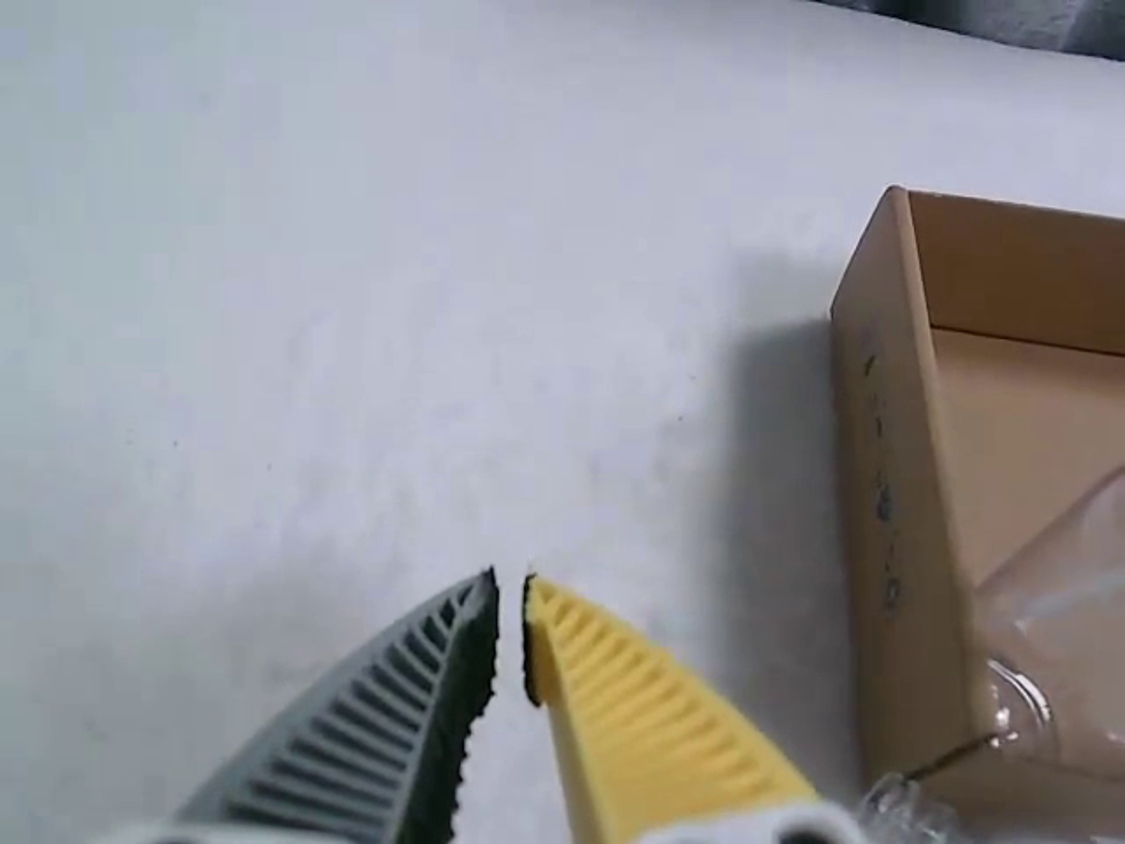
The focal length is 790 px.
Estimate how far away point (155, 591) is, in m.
0.20
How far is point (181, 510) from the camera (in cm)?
21.2
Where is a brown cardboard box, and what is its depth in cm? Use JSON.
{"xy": [978, 312], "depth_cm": 26.7}
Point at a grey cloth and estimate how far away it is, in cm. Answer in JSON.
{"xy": [1087, 27], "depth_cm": 38.8}
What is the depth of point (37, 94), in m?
0.31
